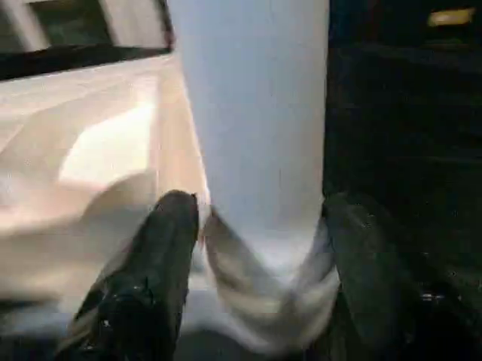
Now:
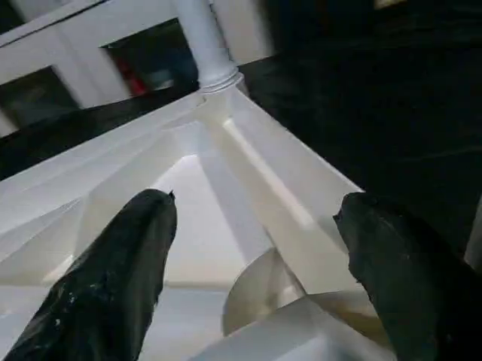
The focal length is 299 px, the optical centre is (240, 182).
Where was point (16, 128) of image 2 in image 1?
[48, 51]
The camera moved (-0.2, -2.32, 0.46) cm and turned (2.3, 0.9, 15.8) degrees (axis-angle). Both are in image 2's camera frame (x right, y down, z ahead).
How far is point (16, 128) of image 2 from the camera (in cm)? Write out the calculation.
In image 1: (48, 51)
Lens distortion: small
Corrected for the turn = (48, 51) rotated by (-2.3, -0.9, -15.8) degrees = (17, 121)
Parallax in y = 121 - 128 = -7 px, too small to triangulate
Estimated depth: about 79.6 cm
